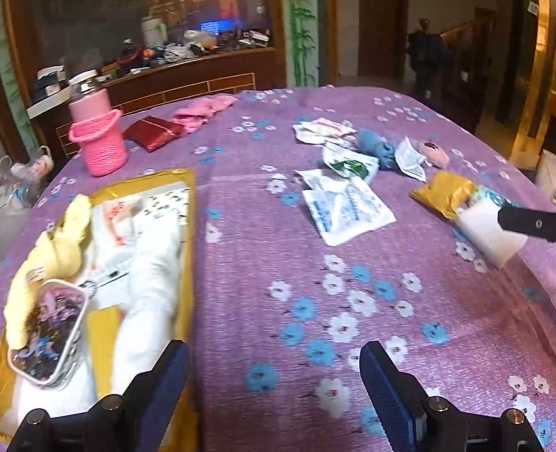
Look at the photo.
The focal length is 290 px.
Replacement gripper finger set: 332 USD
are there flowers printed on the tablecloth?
Yes, white and blue ones
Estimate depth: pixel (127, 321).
16.8 centimetres.
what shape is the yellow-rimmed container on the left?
Rectangular
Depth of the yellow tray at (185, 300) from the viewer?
17.7 centimetres.
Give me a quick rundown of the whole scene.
A table with a purple floral cover fills most of the view, with a yellow-edged bin of mixed items on the left and small packets and soft items scattered toward the far side. Dark gripper parts show at the bottom and right edges. Behind the table there's a cluttered wooden counter and a dark figure near a doorway.
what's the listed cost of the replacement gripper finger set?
The replacement gripper finger set costs 332 USD.
